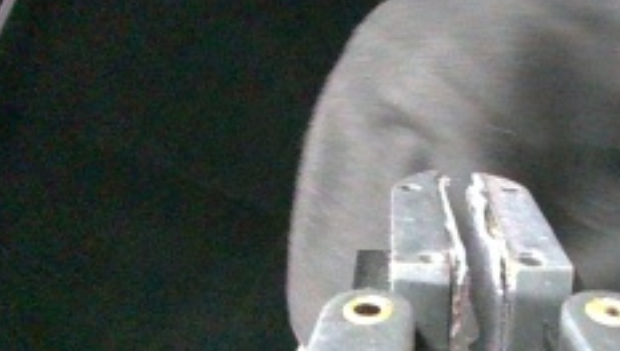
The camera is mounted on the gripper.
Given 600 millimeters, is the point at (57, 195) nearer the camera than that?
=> no
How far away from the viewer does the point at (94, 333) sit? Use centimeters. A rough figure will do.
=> 134 centimeters
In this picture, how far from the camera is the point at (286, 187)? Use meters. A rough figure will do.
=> 1.38 meters
